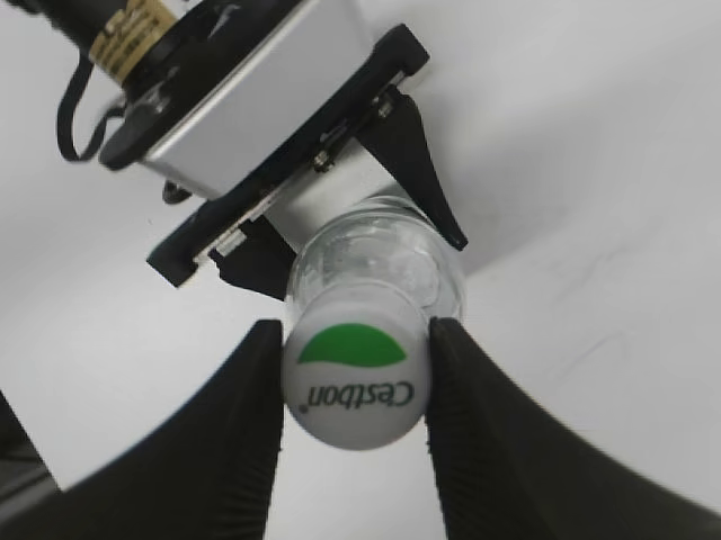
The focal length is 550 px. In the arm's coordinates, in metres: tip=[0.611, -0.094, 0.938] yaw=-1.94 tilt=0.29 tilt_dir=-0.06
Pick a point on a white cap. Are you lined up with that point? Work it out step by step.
White cap: at (356, 360)
Where the gripper would land: (357, 365)
Offset right in the picture ≈ 0.001 m
Offset up in the picture ≈ 0.008 m
Picture right, in the arm's axes = (cos(yaw), sin(yaw)) = (cos(-1.94), sin(-1.94)) = (-0.361, -0.933)
Picture up, in the arm's axes = (-sin(yaw), cos(yaw)) = (0.933, -0.361)
Move = offset right × picture right + offset up × picture up = 0.001 × (-0.361, -0.933) + 0.008 × (0.933, -0.361) = (0.007, -0.004) m
Goal = tip + move = (0.611, -0.094) + (0.007, -0.004) = (0.618, -0.098) m
Distance to move = √(0.007² + (-0.004)²) = 0.008 m
Lined up (within 0.02 m)? 0.008 < 0.02, so yes
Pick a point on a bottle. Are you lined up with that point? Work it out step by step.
Bottle: at (381, 267)
Where the gripper would land: (357, 365)
Offset right in the picture ≈ 0.004 m
Offset up in the picture ≈ 0.017 m
Picture right, in the arm's axes = (cos(yaw), sin(yaw)) = (cos(-1.94), sin(-1.94)) = (-0.361, -0.933)
Picture up, in the arm's axes = (-sin(yaw), cos(yaw)) = (0.933, -0.361)
Move = offset right × picture right + offset up × picture up = 0.004 × (-0.361, -0.933) + 0.017 × (0.933, -0.361) = (0.014, -0.010) m
Goal = tip + move = (0.611, -0.094) + (0.014, -0.010) = (0.625, -0.104) m
Distance to move = √(0.014² + (-0.010)²) = 0.017 m
Lined up (within 0.02 m)? 0.017 < 0.02, so yes
